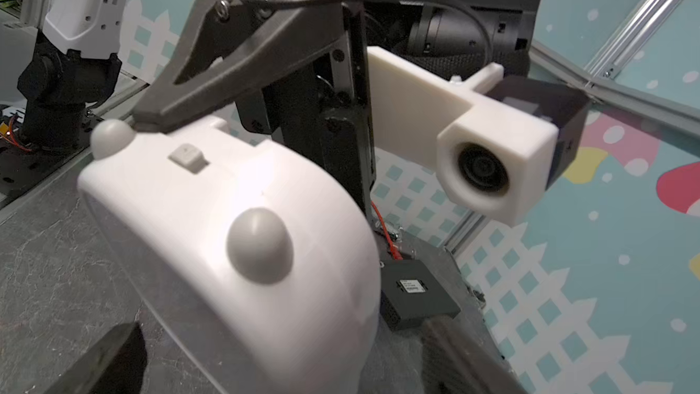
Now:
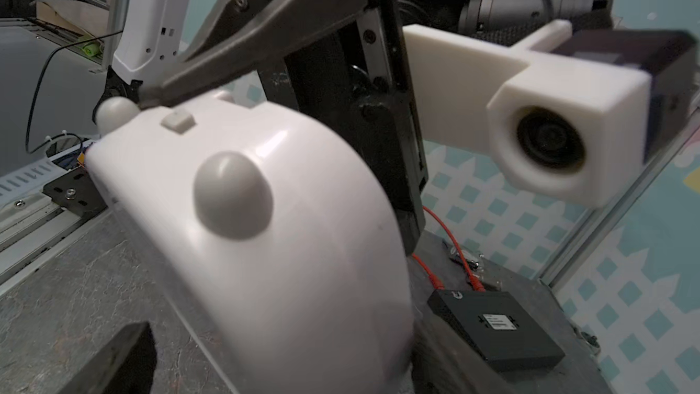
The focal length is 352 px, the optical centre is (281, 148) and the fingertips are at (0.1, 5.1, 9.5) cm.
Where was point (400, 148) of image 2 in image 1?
[358, 157]
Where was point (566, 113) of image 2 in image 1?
[498, 153]
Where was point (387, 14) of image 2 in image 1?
[355, 36]
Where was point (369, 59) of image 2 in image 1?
[335, 75]
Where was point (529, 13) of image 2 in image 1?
[467, 40]
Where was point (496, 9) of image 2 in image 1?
[441, 32]
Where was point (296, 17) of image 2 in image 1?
[284, 47]
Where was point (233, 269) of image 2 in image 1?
[263, 307]
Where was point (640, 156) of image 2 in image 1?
[544, 185]
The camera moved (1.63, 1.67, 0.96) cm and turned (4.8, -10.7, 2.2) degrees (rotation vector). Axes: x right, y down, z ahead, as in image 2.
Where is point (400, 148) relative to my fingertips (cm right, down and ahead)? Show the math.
In image 1: (358, 157)
Lens distortion: small
With the camera's turn undone = (358, 157) rotated by (-4.8, 10.7, -2.2) degrees = (432, 184)
Disparity in y = 184 - 148 = 36 px
Pixels from centre = 184 - 148 = 36 px
Depth = (focal length * move down - pixels from centre * move ahead) / disparity = (352 * 1.67 - 36 * 0.96) / 36 = (587.84 - 34.56) / 36 = 553.28 / 36 = 15.4 cm
Right of the camera = (x - centre x) * depth / focal length = (400 - 281) * 15.4 / 352 = 5.2 cm
Down from the camera = (y - centre y) * depth / focal length = (148 - 148) * 15.4 / 352 = 0.0 cm
Offset = (right, down, depth) - fingertips = (5.2, 0.0, 15.4) - (0.1, 5.1, 9.5) = (5.1, -5.1, 5.9) cm
Would the fingertips close on that exact spot? no
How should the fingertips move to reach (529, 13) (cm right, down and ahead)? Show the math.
In image 1: (467, 40)
Lens distortion: small
With the camera's turn undone = (467, 40) rotated by (-4.8, 10.7, -2.2) degrees = (551, 51)
Disparity in y = 51 - 13 = 38 px
Pixels from centre = 51 - 148 = -97 px
Depth = (focal length * move down - pixels from centre * move ahead) / disparity = (352 * 1.67 - (-97) * 0.96) / 38 = (587.84 - (-93.12)) / 38 = 680.96 / 38 = 17.9 cm
Right of the camera ≈ 12.7 cm
Down from the camera ≈ -6.4 cm
Offset = (right, down, depth) - fingertips = (12.7, -6.4, 17.9) - (0.1, 5.1, 9.5) = (12.6, -11.5, 8.4) cm
Would the fingertips close on that exact spot? no
